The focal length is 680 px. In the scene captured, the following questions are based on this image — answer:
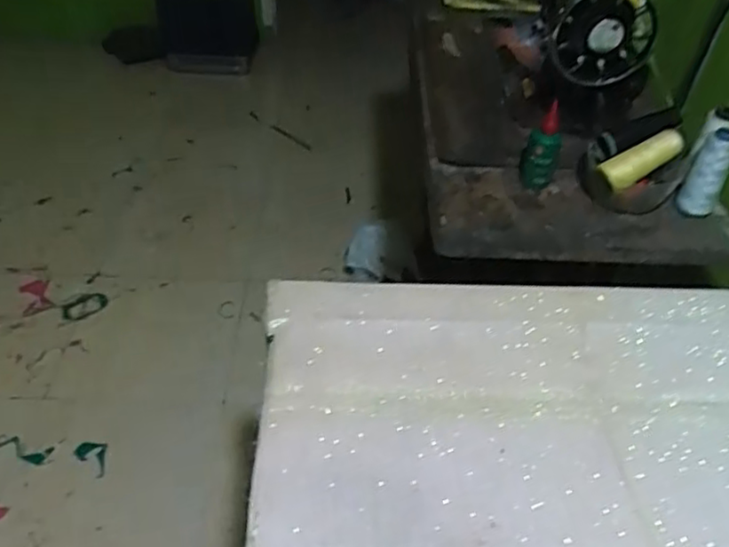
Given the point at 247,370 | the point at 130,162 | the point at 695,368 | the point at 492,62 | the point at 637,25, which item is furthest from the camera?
the point at 130,162

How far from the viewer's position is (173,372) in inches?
61.90

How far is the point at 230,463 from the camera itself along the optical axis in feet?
4.640

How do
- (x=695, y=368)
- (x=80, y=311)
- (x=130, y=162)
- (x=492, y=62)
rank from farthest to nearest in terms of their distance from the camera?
(x=130, y=162), (x=80, y=311), (x=492, y=62), (x=695, y=368)

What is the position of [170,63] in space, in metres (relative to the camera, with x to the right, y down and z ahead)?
(-0.725, -0.783, 2.546)

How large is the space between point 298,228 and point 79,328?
666 mm

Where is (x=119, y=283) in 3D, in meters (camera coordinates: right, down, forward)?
(-0.641, 0.027, 1.784)

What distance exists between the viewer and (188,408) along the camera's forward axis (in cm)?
148.7

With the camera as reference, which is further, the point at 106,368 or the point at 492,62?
the point at 106,368

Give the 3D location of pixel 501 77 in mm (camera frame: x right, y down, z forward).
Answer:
(208, -297, 1036)

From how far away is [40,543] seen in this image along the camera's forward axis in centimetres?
130.0

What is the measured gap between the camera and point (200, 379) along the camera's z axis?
1542 mm

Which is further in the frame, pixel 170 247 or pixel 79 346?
pixel 170 247

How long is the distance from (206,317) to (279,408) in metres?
1.126

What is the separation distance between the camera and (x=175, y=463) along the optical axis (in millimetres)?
1410

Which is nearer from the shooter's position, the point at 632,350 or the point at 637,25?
the point at 632,350

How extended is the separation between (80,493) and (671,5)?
1.371 m

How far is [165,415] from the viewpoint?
1.475 metres

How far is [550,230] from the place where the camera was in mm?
837

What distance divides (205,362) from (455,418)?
1.068 meters

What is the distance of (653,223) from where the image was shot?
85.0cm

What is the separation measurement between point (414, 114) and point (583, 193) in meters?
0.958

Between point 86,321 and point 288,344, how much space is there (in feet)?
3.891
